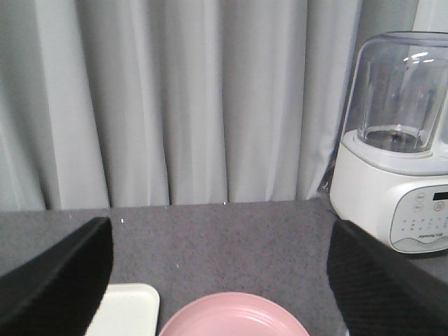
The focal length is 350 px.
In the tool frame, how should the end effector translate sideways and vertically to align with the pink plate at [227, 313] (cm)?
right 0.8, then down 30.9
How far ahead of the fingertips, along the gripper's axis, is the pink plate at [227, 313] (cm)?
27.5
